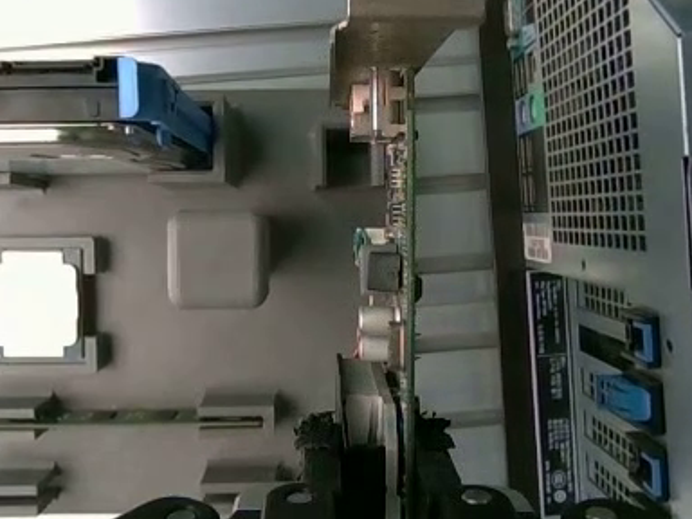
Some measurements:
Checking: how far is the spot at [682, 236] from my camera right now, in inches? Roughly is fine. Say it as you would aloud.
eight inches
Please identify which of the spot at [485, 208] and the spot at [375, 13] is nearest the camera.
the spot at [375, 13]
Between the spot at [485, 208] and the spot at [136, 101], how far is it, in inches? Roughly is fine. Say it as you would aloud.
eight inches
Of the spot at [319, 152] and the spot at [110, 76], which one is farther from the camera?
the spot at [319, 152]
